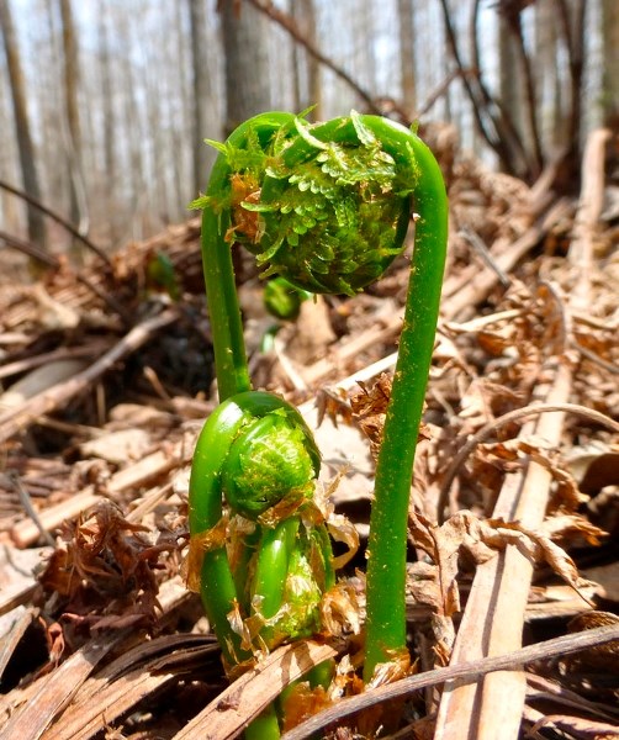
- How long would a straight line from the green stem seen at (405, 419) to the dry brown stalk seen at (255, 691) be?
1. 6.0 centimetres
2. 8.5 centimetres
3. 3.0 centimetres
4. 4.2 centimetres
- 1.
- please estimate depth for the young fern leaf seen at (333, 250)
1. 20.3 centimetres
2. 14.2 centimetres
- 1.
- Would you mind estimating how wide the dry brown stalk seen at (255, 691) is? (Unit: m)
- 0.008 metres
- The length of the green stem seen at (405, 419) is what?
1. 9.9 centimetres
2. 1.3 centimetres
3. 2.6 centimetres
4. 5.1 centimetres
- 1.
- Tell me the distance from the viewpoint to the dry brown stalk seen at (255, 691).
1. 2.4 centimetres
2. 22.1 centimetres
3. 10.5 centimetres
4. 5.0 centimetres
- 2.
